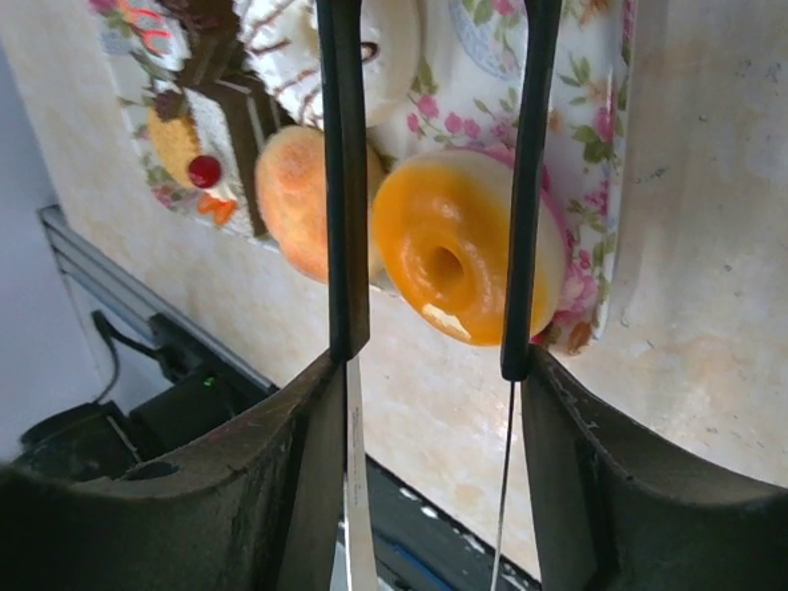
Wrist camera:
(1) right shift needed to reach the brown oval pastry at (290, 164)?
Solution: No
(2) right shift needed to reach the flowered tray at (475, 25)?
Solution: Yes
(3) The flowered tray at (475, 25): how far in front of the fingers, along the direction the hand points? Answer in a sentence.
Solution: The gripper's remaining advance to be level with the flowered tray at (475, 25) is 9.4 cm.
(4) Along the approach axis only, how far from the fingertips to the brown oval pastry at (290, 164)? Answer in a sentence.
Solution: The gripper's remaining advance to be level with the brown oval pastry at (290, 164) is 8.8 cm.
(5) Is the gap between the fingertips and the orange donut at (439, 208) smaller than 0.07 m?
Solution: Yes
